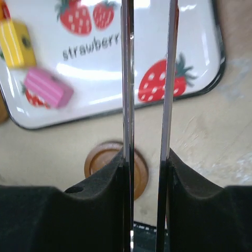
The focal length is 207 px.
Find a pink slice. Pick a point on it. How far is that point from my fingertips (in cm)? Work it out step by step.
Where the fingertips would meet: at (146, 150), depth ≈ 15.0 cm
Pink slice: at (47, 88), depth ≈ 30.6 cm
Forward = object depth - fingertip depth = 30.6 - 15.0 = 15.6 cm
Right of the fingertips ≈ -14.9 cm
Down from the fingertips ≈ -7.6 cm
Total distance = √(forward² + right² + down²) = √(15.6² + (-14.9)² + (-7.6)²) = 22.9 cm
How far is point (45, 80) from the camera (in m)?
0.30
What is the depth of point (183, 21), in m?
0.28
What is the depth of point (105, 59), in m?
0.31
